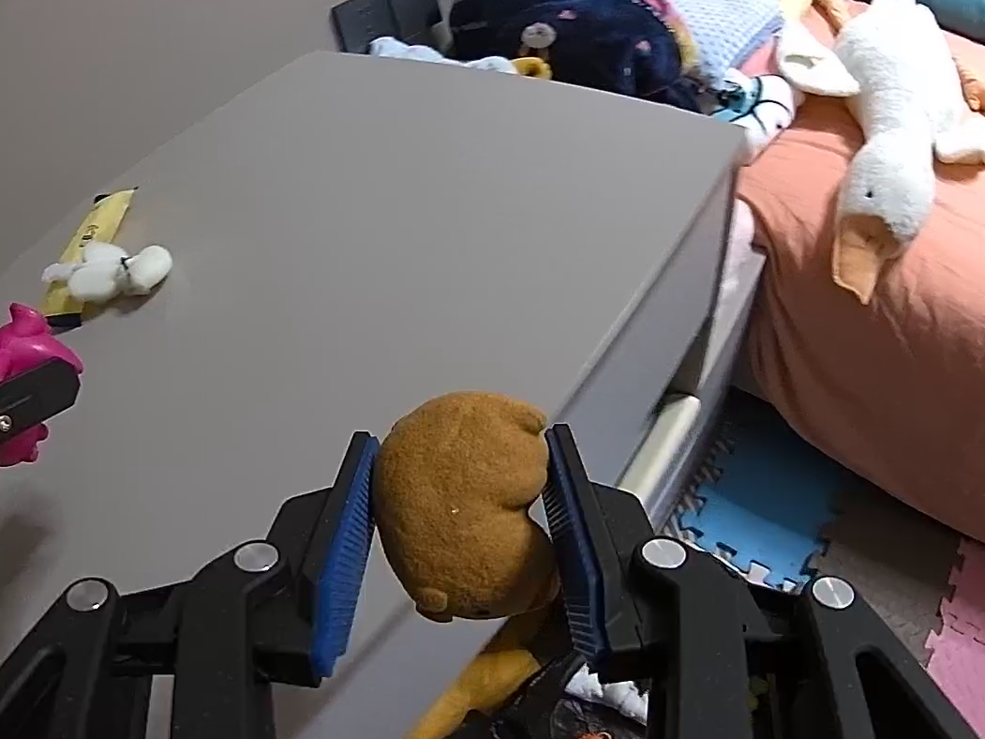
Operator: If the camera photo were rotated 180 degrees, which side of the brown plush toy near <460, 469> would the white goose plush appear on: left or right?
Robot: left
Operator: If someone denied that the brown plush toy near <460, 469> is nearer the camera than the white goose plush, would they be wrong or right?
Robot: wrong
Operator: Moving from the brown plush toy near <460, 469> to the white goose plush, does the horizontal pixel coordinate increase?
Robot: yes
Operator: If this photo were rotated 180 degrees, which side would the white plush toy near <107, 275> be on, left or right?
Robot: right
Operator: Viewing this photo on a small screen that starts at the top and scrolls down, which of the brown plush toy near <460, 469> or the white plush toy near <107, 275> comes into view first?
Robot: the white plush toy
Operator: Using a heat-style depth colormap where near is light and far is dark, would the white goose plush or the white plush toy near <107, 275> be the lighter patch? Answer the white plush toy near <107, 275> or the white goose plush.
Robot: the white plush toy
